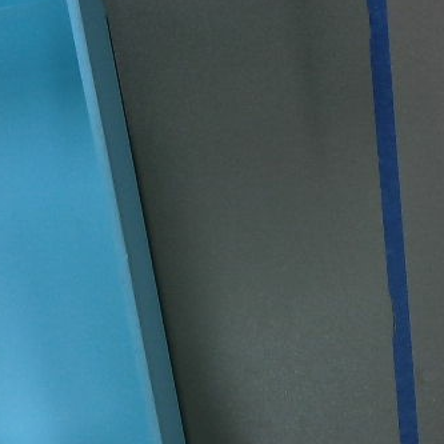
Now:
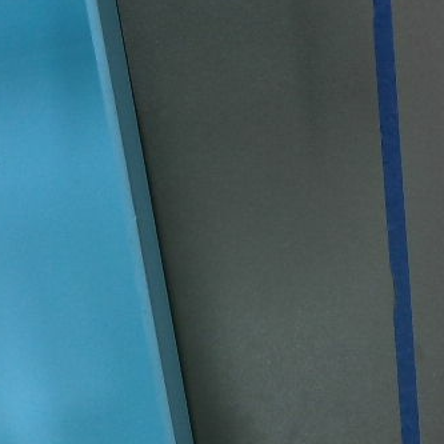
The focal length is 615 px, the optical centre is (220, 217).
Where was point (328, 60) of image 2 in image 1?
[324, 81]
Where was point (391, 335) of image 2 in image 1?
[391, 359]
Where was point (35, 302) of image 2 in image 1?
[29, 328]
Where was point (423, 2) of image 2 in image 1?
[420, 21]
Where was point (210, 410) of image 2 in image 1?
[207, 436]
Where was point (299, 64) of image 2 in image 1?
[295, 86]
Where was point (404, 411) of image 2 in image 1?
[405, 436]
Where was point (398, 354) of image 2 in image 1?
[397, 378]
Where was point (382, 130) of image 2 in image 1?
[379, 151]
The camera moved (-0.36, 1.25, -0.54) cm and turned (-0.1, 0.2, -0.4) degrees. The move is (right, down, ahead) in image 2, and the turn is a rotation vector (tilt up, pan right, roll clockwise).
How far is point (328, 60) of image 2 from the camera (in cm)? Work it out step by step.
In image 1: (324, 81)
Lens distortion: small
Without the rotation = (324, 81) rotated by (0.1, -0.2, 0.4) degrees = (323, 81)
Disparity in y = 81 - 60 = 21 px
Pixels from centre = 81 - 217 = -136 px
Depth = (focal length * move down - pixels from centre * move ahead) / disparity = (615 * 1.25 - (-136) * (-0.54)) / 21 = (768.75 - 73.44) / 21 = 695.31 / 21 = 33.1 cm
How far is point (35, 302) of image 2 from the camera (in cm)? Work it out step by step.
In image 1: (29, 328)
Lens distortion: small
Without the rotation = (29, 328) rotated by (0.1, -0.2, 0.4) degrees = (26, 326)
Disparity in y = 326 - 302 = 24 px
Pixels from centre = 326 - 217 = 109 px
Depth = (focal length * move down - pixels from centre * move ahead) / disparity = (615 * 1.25 - 109 * (-0.54)) / 24 = (768.75 - (-58.86)) / 24 = 827.61 / 24 = 34.5 cm
